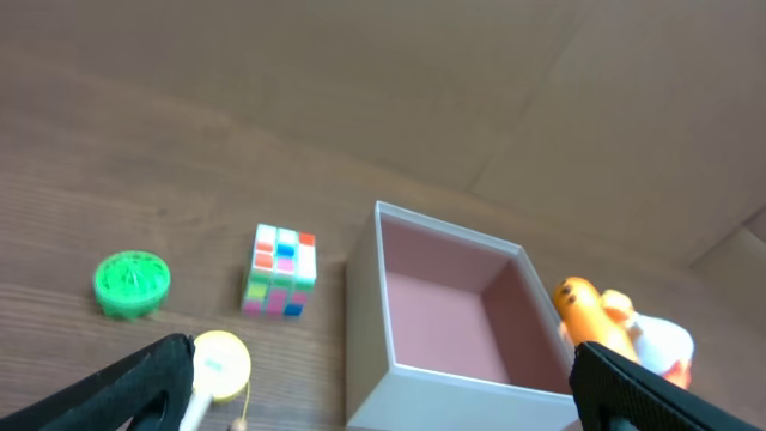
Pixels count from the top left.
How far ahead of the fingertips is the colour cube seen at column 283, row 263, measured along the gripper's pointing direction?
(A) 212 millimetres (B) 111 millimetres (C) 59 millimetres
(A)

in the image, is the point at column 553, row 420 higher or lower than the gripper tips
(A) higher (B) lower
(B)

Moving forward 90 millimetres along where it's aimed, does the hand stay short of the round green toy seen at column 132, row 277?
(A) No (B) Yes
(B)

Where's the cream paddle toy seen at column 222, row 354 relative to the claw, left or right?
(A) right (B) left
(B)

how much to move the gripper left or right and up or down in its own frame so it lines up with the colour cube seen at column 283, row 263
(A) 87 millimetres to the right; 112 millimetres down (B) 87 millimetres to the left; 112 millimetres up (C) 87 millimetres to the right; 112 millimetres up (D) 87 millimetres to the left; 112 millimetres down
(D)

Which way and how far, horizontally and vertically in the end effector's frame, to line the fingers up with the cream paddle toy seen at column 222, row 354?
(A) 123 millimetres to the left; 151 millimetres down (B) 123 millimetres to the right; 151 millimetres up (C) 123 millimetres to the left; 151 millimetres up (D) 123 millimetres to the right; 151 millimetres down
(A)

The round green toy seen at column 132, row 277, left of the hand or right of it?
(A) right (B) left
(B)

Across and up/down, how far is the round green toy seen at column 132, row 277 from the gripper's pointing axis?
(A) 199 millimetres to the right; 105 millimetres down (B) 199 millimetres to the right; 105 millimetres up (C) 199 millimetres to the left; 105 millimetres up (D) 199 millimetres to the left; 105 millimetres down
(D)

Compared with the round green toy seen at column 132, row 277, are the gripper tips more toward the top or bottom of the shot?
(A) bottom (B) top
(A)

